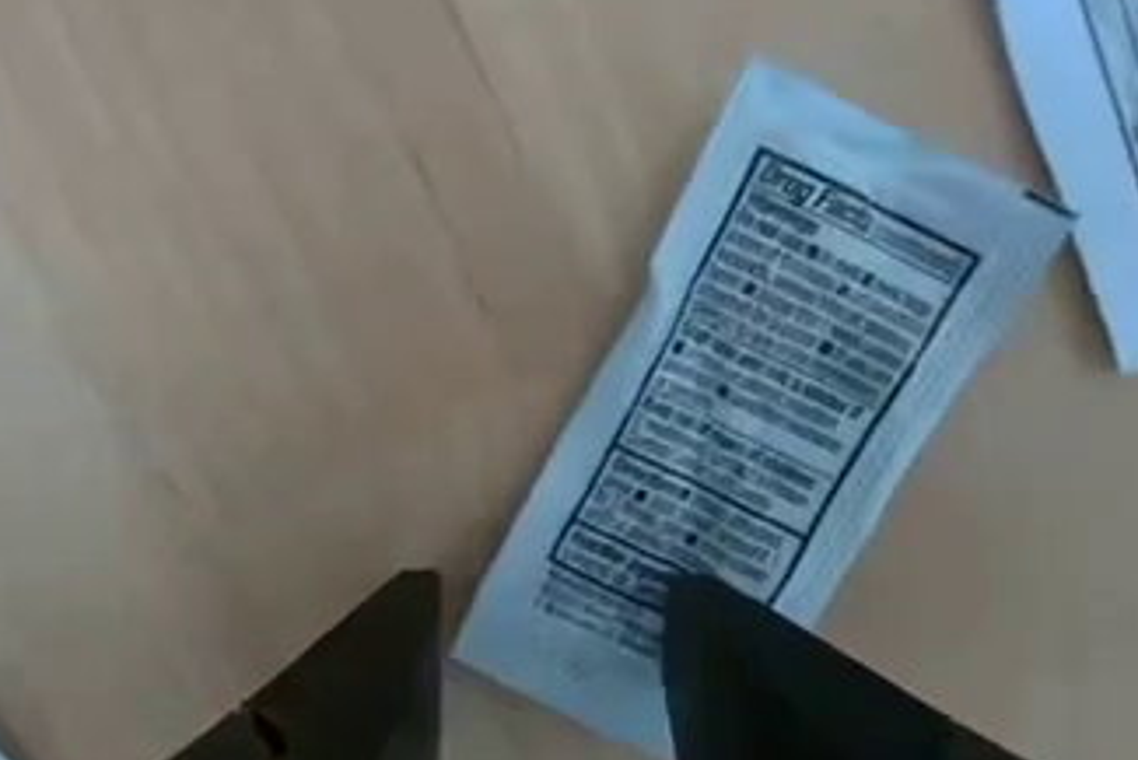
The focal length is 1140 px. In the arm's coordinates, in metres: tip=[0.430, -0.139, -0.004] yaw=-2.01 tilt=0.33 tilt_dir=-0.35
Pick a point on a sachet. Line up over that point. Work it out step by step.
Sachet: at (758, 394)
Spot straight below the gripper: (531, 630)
Offset right in the image ≈ 0.020 m
Offset up in the image ≈ 0.023 m
Image right, in the arm's axes = (cos(yaw), sin(yaw)) = (cos(-2.01), sin(-2.01)) = (-0.425, -0.905)
Image up, in the arm's axes = (-sin(yaw), cos(yaw)) = (0.905, -0.425)
Move = offset right × image right + offset up × image up = 0.020 × (-0.425, -0.905) + 0.023 × (0.905, -0.425) = (0.012, -0.028) m
Target = tip + move = (0.430, -0.139) + (0.012, -0.028) = (0.442, -0.167) m
Length of the move = √(0.012² + (-0.028)²) = 0.030 m
Lined up already (within 0.02 m)? 0.030 ≥ 0.02, so no
